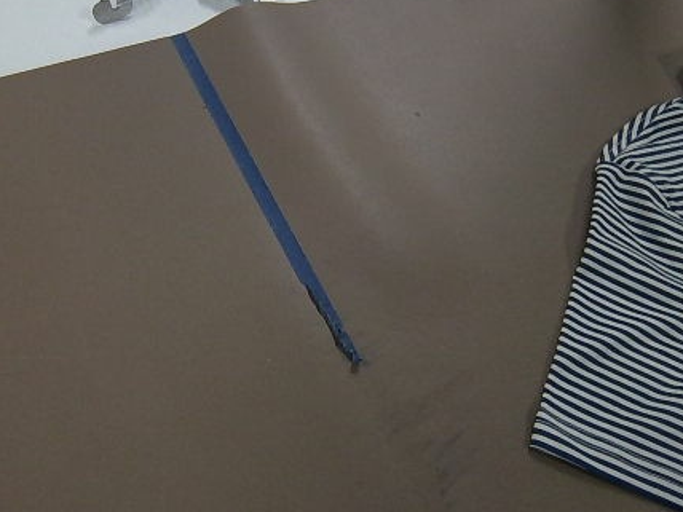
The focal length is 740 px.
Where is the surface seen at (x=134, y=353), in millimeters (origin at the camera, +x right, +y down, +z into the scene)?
(-106, 50, 380)

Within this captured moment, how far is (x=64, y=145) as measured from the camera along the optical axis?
0.434 meters

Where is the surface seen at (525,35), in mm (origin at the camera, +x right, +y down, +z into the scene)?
(134, -160, 539)

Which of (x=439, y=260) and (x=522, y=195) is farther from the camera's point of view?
(x=522, y=195)

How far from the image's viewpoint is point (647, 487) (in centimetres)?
38.7

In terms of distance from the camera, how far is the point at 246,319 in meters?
0.399

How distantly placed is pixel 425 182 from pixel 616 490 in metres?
0.204

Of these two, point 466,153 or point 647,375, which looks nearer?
point 647,375

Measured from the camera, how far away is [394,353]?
403 millimetres

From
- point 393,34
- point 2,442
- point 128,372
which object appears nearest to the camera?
point 2,442

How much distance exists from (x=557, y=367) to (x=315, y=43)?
0.863ft

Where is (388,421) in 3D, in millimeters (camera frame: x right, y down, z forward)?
(24, 86, 384)

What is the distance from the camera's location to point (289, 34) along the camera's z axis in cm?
50.3

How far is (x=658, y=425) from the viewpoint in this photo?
40.5 centimetres

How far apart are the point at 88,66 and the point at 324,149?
0.158 m

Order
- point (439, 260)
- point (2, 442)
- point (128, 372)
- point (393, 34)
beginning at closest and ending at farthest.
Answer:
point (2, 442) → point (128, 372) → point (439, 260) → point (393, 34)

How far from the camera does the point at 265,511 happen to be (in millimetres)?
354

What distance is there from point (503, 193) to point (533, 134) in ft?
0.187

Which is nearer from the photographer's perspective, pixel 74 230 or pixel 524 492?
pixel 524 492

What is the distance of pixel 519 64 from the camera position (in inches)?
20.63

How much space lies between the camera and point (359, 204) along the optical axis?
0.445m

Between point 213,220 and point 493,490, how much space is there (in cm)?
21.0

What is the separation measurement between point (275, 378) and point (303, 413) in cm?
2.4
